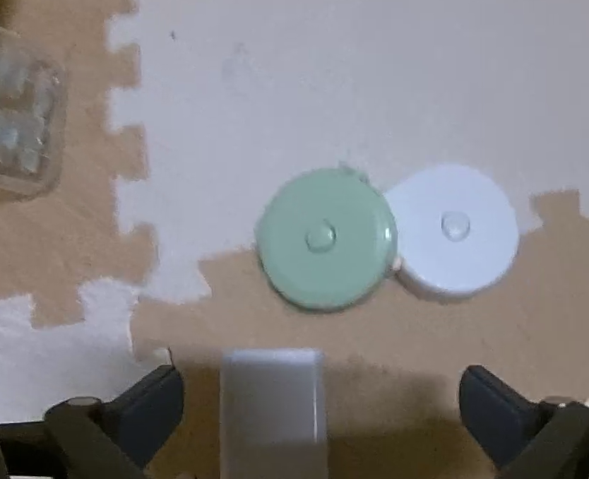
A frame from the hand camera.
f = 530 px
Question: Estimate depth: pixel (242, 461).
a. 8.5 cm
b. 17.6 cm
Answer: b

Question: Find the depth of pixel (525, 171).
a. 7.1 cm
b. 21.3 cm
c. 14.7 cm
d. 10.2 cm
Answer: b

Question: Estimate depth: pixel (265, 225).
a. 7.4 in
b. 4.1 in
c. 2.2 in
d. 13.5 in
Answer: a

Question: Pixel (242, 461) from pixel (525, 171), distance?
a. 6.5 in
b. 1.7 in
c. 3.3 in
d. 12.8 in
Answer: a

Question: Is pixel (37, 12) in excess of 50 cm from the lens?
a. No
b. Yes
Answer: a

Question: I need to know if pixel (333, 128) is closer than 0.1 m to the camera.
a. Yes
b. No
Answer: b

